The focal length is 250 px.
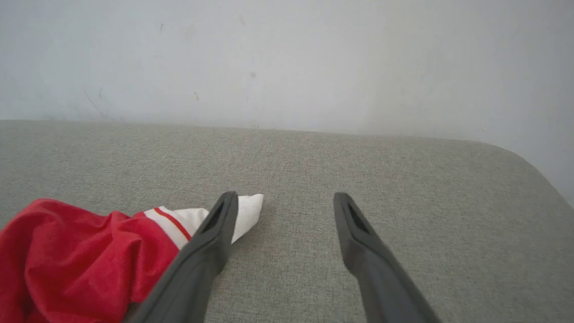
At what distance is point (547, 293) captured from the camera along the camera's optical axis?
0.638 ft

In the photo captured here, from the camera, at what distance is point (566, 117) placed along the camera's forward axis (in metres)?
0.429

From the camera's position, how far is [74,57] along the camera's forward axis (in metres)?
0.492

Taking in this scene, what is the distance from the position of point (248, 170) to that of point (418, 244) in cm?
19.6

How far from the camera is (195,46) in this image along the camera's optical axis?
1.463 ft

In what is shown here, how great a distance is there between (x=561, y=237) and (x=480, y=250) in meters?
0.106

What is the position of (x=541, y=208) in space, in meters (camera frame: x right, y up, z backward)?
(0.290, -0.054, -0.274)

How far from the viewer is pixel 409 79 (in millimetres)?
431

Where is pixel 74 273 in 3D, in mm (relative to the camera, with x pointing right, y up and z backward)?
(-146, -77, -164)

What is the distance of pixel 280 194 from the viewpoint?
10.70 inches

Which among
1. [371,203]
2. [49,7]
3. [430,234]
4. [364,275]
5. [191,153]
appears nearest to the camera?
[364,275]

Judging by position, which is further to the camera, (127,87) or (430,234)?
(127,87)

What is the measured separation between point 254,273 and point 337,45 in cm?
36.5

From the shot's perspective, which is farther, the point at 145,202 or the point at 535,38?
the point at 535,38

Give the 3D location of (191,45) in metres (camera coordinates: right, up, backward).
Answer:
(-0.169, 0.205, -0.446)

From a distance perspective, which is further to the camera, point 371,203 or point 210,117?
point 210,117

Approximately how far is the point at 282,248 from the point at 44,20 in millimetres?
612

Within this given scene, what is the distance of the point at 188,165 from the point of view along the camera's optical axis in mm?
315

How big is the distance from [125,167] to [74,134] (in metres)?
0.174

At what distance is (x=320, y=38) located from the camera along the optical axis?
1.335 feet

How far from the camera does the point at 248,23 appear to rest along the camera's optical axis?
40.8 cm

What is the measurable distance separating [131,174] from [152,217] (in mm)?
146

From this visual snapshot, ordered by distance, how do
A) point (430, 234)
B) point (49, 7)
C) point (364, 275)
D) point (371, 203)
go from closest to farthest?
point (364, 275) → point (430, 234) → point (371, 203) → point (49, 7)
